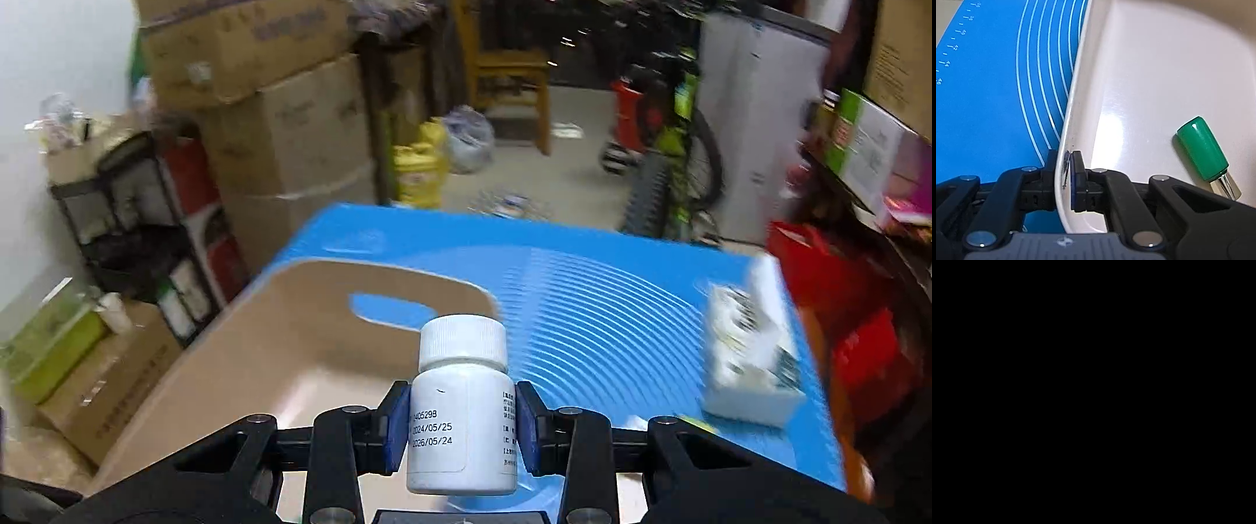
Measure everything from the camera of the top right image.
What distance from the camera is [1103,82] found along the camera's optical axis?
0.248m

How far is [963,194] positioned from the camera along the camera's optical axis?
7.6cm

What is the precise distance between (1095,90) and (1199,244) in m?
0.194

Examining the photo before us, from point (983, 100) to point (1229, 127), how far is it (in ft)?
0.745

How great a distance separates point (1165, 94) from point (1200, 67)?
0.184 ft

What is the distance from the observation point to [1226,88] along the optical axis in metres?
0.268

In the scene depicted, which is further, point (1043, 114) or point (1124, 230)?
point (1043, 114)

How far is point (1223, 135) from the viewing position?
0.814ft

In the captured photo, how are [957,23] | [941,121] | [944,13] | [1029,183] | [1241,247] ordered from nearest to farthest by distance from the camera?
[1241,247] < [1029,183] < [941,121] < [957,23] < [944,13]

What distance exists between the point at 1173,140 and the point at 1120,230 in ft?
0.597

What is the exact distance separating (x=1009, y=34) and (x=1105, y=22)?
9.6cm

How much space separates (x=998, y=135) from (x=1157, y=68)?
0.158m

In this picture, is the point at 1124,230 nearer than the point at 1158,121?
Yes

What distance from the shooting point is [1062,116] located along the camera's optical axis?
235 mm

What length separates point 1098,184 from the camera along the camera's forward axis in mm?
104

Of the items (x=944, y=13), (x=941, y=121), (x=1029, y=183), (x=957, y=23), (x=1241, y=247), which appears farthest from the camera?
(x=944, y=13)

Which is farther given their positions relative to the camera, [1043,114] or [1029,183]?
[1043,114]

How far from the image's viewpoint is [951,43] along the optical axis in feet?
0.797

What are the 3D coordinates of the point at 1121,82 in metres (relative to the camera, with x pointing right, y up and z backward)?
(0.023, 0.042, -0.252)

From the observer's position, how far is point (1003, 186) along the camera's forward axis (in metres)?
0.087

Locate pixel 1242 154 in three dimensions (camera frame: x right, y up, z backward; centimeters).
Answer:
(13.9, -2.7, -24.3)

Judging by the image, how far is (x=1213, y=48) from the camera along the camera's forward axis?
0.937 feet

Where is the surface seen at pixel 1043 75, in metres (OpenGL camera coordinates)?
(-0.047, 0.048, -0.245)
